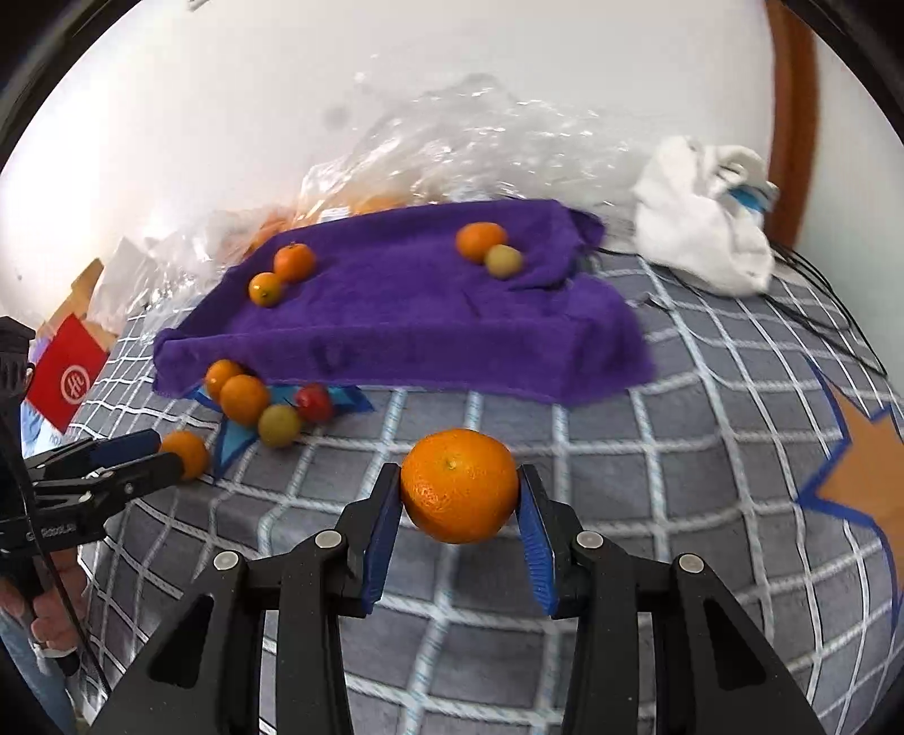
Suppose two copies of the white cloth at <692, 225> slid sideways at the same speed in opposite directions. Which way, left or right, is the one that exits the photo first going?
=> right
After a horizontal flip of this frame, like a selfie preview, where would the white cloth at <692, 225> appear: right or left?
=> left
